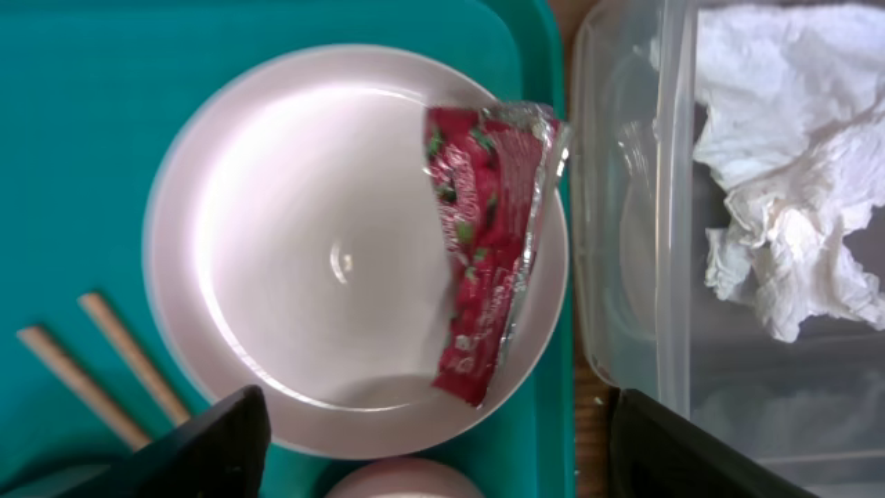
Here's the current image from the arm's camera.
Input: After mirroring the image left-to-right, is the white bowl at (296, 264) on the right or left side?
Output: right
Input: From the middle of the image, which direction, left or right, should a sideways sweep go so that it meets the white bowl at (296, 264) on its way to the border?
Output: left
